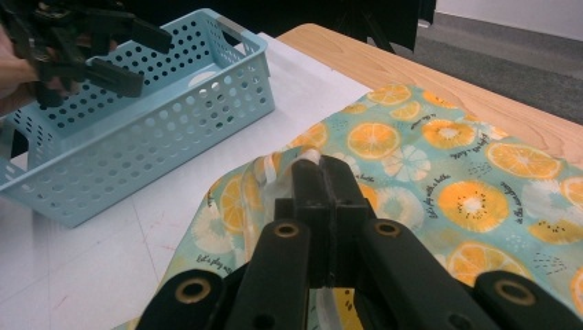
### Where along the depth axis is the surface at (424, 200), counting from the camera?
A: 4 inches
B: 3 inches
C: 7 inches
D: 10 inches
D

### What's the distance from my viewpoint to the surface at (266, 69)?
A: 6 inches
B: 13 inches
C: 62 inches
D: 28 inches
B

### I need to know if the surface at (356, 35) is closer than 100 inches to the camera.
A: No
B: Yes
B

### Taking depth into account, what's the distance between the surface at (424, 200) and the surface at (266, 69)?
A: 68 inches
B: 34 inches
C: 17 inches
D: 8 inches
D

